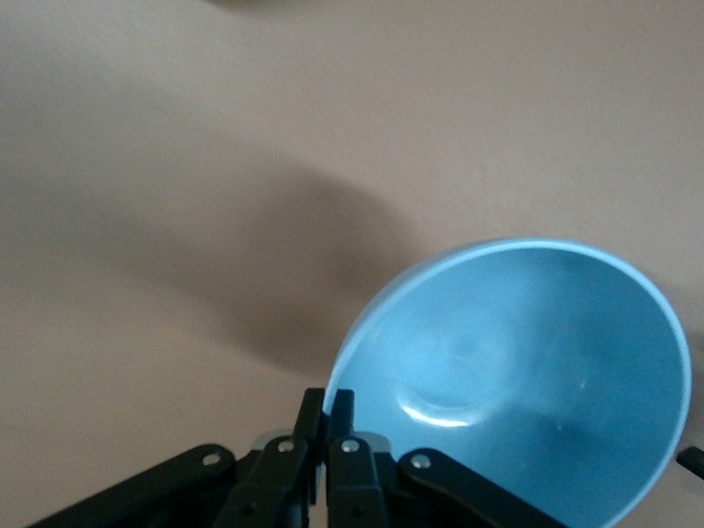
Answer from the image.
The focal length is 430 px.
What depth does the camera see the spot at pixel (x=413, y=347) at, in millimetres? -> 185 millimetres
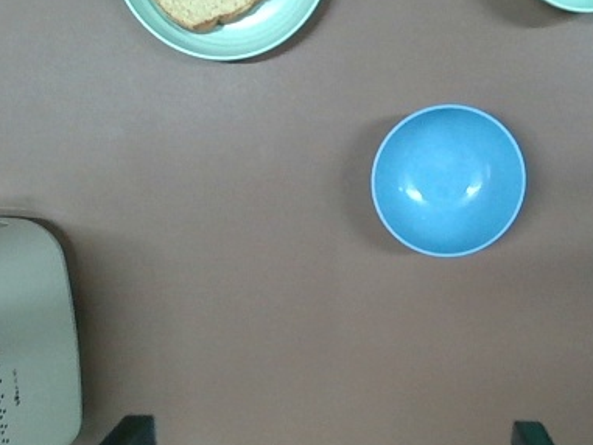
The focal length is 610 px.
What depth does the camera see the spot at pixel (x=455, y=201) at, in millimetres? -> 566 millimetres
